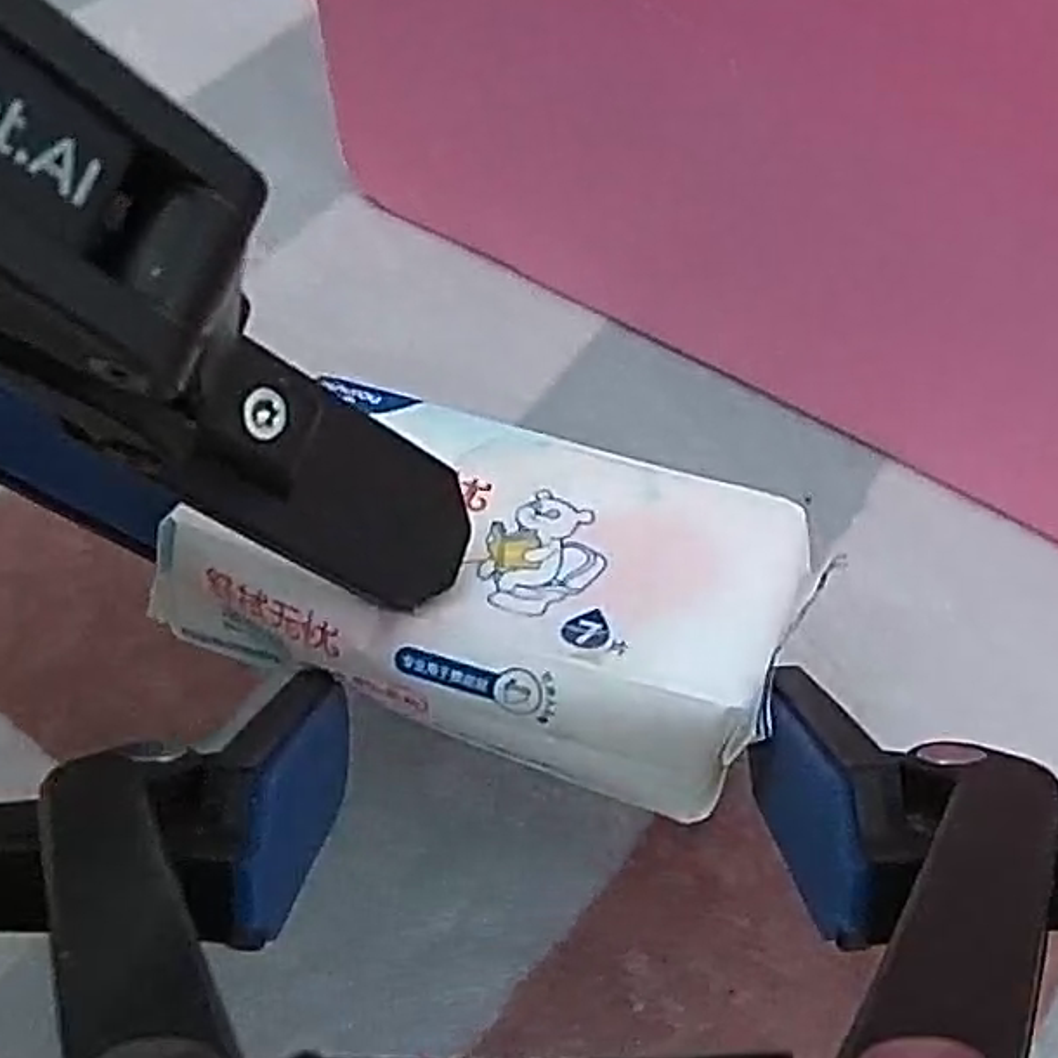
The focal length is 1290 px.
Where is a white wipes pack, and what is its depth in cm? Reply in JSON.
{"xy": [625, 600], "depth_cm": 12.9}
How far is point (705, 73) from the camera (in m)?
0.194
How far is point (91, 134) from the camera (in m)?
0.077
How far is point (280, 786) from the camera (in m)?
0.103
